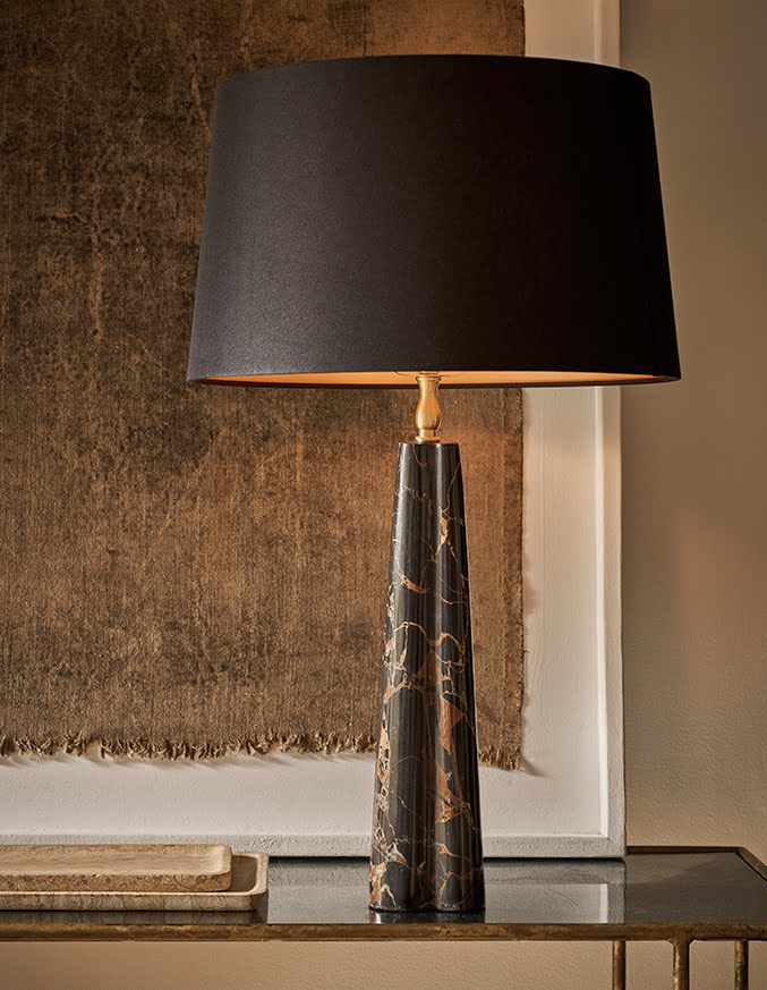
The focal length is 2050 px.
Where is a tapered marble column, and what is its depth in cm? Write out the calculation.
Position in the image: (428, 702)
Endpoints: (425, 910), (428, 443)
Size in the image = sqrt((428 - 425)**2 + (910 - 443)**2) = 467 px
Real size ~ 41.2 cm
Depth = focal length * real size / size in the image = 2050 * 41.2 / 467 = 180.9 cm
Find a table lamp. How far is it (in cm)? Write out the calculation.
Position in the image: (426, 307)
Endpoints: (419, 906), (440, 56)
Size in the image = sqrt((440 - 419)**2 + (906 - 56)**2) = 850 px
Real size ~ 70.9 cm
Depth = focal length * real size / size in the image = 2050 * 70.9 / 850 = 171.0 cm
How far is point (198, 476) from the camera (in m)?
2.132
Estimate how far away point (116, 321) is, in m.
2.132
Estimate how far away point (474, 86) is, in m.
1.693
